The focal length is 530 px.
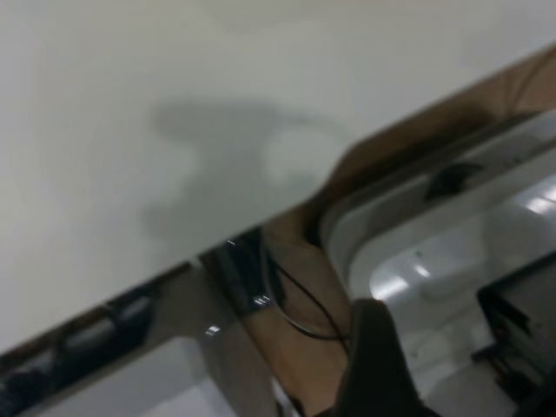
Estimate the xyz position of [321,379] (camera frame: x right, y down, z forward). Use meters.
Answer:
(0.109, 0.470, 1.527)

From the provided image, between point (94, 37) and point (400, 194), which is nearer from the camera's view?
point (94, 37)

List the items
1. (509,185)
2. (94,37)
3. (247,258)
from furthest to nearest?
(247,258)
(509,185)
(94,37)

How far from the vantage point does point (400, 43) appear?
0.41 meters

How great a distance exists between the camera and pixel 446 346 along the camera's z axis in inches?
36.90

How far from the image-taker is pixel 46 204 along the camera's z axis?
0.41 m

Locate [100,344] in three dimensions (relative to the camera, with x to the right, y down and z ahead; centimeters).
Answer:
(-48.2, 34.1, 140.9)

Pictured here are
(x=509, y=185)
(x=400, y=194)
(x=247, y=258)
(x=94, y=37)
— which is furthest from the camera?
(x=247, y=258)

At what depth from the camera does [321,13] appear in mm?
400

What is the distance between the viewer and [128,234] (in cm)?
41.8

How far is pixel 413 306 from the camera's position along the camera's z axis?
0.89 meters

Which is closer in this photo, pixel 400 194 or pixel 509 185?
pixel 509 185

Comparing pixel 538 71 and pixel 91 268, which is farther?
pixel 538 71

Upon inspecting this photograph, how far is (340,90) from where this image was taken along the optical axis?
413mm

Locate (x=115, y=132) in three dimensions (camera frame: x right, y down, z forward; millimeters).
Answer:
(-126, -62, 402)

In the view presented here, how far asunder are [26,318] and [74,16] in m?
0.23

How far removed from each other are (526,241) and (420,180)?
0.957 ft

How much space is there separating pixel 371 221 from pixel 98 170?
2.514ft

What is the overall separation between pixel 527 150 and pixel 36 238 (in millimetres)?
781

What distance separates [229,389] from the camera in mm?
1022

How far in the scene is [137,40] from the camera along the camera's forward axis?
0.39 m

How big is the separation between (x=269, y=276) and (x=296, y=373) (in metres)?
0.31

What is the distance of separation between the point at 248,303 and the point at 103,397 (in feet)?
1.95
